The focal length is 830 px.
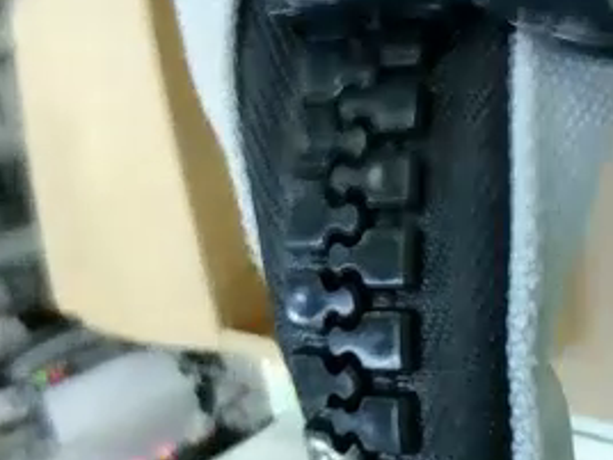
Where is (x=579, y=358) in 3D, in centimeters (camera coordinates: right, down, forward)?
(13.7, 6.5, 40.2)

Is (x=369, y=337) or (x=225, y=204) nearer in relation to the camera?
(x=369, y=337)

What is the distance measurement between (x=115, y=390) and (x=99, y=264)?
1.89 meters

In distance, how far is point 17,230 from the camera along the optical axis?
7.279 feet

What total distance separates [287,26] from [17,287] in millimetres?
2355

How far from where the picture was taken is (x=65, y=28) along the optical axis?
50.9 centimetres

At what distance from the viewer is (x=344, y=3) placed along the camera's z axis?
0.08m

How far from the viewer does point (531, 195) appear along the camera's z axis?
0.255 ft

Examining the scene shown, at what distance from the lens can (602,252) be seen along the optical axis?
37.6 centimetres

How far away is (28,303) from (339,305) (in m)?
2.42

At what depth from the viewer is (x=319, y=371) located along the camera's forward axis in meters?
0.08

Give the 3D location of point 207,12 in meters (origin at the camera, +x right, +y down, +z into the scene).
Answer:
(-0.012, -0.025, 0.093)

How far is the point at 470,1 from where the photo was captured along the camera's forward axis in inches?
3.05

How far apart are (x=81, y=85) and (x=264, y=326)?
0.619ft

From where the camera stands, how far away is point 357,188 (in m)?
0.08

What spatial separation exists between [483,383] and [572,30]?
35 mm

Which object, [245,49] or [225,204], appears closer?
[245,49]

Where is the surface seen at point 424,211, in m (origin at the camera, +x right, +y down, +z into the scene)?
(0.011, -0.002, 0.077)

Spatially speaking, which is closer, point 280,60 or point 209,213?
point 280,60

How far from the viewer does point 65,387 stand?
7.418ft

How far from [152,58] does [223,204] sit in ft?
0.30
